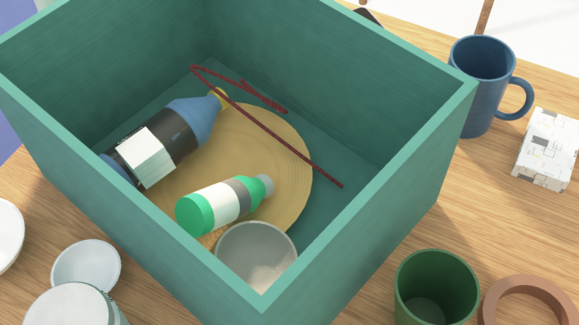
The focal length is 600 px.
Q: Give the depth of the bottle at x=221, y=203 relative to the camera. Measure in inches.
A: approximately 25.8 inches
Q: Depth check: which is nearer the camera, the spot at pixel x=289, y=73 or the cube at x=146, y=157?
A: the cube at x=146, y=157
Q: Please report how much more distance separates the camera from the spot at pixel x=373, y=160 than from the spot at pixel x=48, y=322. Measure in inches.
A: approximately 8.8 inches
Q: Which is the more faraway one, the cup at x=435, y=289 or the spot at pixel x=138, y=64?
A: the spot at pixel x=138, y=64
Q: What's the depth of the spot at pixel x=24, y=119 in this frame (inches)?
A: approximately 23.7 inches
